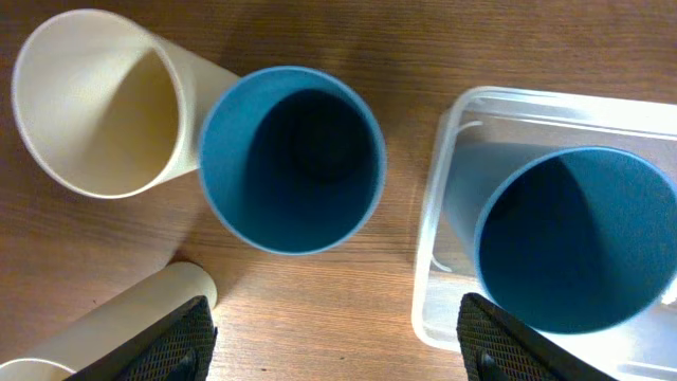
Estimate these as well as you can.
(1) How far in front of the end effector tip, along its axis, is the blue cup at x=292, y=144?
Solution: Estimated 0.239 metres.
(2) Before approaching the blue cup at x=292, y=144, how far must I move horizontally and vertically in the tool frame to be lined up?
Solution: The gripper should go 0.044 metres to the left and 0.031 metres down.
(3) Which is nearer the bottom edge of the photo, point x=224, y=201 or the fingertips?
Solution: The fingertips are nearer the bottom of the photo than point x=224, y=201.
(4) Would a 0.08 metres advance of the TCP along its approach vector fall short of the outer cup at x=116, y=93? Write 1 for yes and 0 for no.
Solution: 1
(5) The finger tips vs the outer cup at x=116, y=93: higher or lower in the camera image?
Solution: In the camera image, the finger tips appear lower than the outer cup at x=116, y=93.
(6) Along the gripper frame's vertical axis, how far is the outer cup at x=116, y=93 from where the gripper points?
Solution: The outer cup at x=116, y=93 is 0.031 metres up.
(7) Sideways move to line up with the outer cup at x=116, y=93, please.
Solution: Something like 0.148 metres to the left.
